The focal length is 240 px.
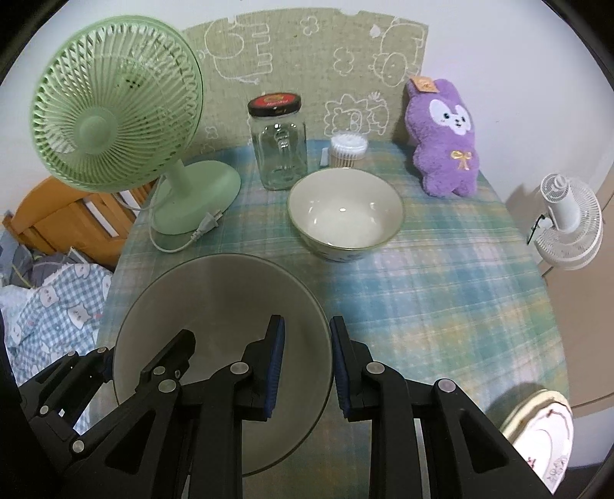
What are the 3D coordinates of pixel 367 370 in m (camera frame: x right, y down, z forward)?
(0.022, 0.038, 0.076)

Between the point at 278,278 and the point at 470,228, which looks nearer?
the point at 278,278

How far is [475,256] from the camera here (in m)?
0.28

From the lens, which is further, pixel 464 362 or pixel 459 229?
pixel 459 229

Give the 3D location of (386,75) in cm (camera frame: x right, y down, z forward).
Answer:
(14.3, -33.2, 30.0)

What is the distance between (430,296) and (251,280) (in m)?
0.22

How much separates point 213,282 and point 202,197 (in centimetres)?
24.5

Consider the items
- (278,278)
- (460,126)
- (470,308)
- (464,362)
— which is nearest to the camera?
(278,278)

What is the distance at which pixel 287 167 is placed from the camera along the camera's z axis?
0.32 meters

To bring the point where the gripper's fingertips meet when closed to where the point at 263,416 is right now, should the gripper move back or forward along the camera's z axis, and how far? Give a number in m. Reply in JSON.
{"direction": "back", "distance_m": 0.064}

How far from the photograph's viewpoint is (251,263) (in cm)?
13.3

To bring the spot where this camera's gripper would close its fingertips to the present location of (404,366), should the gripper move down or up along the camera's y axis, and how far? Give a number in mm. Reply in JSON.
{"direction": "down", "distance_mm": 71}

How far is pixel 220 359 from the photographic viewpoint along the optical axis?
0.508ft

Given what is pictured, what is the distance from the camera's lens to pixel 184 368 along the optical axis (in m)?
0.11

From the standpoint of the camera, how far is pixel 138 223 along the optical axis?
0.34m

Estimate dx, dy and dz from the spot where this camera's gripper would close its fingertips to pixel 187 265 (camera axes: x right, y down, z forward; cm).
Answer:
(-7.5, -3.5, 0.6)

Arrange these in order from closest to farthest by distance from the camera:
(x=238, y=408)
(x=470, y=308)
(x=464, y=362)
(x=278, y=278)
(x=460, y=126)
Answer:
(x=238, y=408) → (x=278, y=278) → (x=464, y=362) → (x=470, y=308) → (x=460, y=126)

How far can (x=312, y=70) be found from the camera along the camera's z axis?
300mm

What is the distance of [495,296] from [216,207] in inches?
16.70

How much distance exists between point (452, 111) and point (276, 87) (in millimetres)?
302

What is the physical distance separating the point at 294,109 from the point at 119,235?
64.7cm

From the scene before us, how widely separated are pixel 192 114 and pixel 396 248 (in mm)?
288

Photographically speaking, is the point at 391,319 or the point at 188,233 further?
the point at 188,233

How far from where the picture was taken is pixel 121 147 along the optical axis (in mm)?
157

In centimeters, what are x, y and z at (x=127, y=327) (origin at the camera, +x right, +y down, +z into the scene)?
(-10.8, 3.9, 11.0)

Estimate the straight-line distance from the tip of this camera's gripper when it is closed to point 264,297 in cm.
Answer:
3.1

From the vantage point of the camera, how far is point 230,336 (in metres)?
0.16
